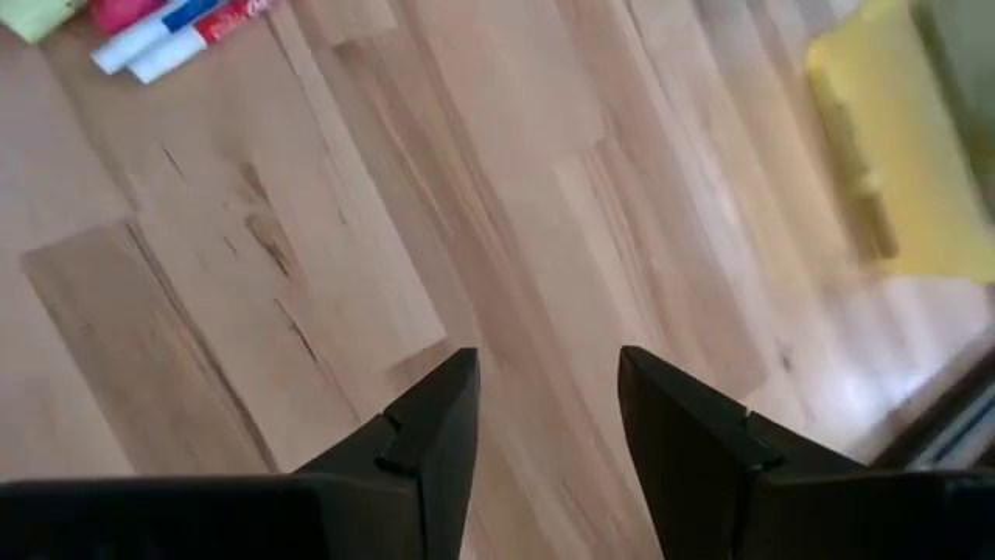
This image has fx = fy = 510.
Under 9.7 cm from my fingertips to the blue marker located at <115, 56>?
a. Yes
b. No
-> b. No
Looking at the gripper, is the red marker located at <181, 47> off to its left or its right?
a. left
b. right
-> a. left
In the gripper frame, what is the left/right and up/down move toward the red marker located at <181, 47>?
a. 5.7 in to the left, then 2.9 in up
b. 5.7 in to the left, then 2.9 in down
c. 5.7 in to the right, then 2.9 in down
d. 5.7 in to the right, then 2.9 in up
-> a. 5.7 in to the left, then 2.9 in up
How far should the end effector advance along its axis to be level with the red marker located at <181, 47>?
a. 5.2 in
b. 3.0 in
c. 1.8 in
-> a. 5.2 in
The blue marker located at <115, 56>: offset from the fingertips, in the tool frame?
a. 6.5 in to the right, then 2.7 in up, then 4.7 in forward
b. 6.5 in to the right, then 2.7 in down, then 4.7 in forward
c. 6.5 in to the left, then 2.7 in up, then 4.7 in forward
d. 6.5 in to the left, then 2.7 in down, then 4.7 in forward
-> c. 6.5 in to the left, then 2.7 in up, then 4.7 in forward
